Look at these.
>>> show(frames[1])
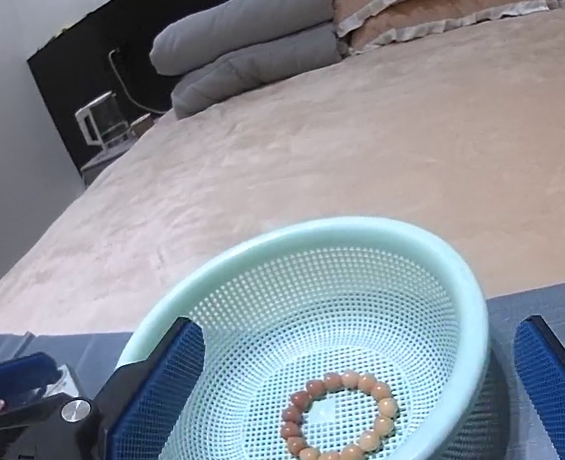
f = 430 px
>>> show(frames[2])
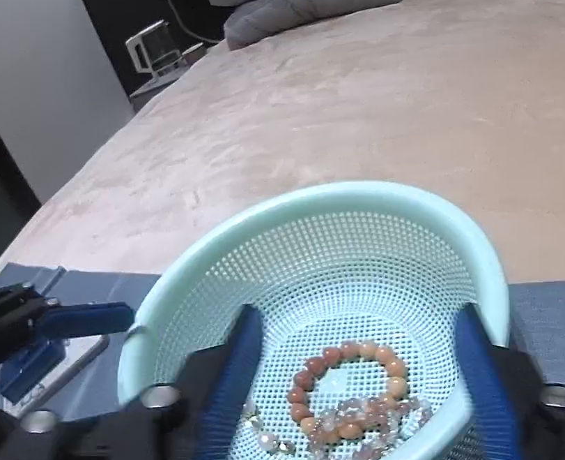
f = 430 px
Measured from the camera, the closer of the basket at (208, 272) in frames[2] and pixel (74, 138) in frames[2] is the basket at (208, 272) in frames[2].
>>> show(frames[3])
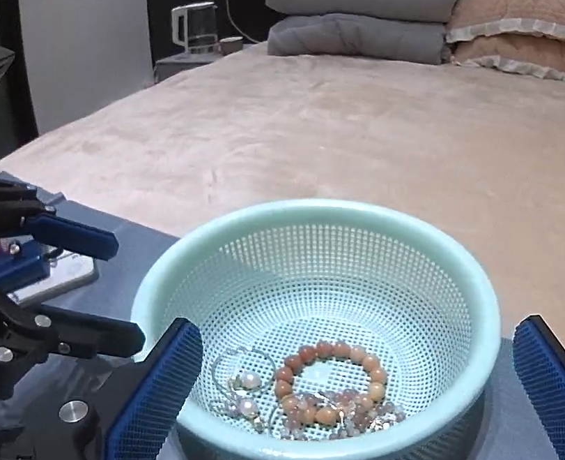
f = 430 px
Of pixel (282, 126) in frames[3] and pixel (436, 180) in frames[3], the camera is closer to pixel (436, 180) in frames[3].
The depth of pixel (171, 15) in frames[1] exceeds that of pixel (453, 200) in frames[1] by forty-nine inches.
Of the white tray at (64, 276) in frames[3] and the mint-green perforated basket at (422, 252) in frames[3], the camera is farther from the white tray.
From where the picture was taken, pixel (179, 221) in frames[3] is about eighteen inches away.
